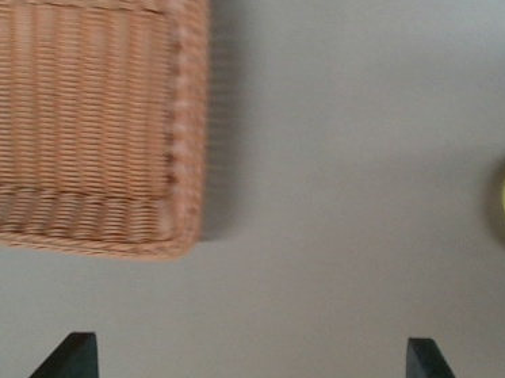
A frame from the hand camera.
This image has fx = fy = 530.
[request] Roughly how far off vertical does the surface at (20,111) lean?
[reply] 89°
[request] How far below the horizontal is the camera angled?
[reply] 73°
